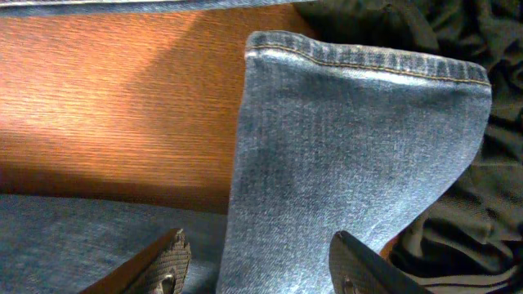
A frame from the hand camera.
- If this photo were flipped top to bottom, which half would the part of the dark cloth at [460, 241] appear in, left or right?
- Right.
- When laying out callouts, which side of the stitched hem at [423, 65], left or right, is nearer the gripper?
- Left.
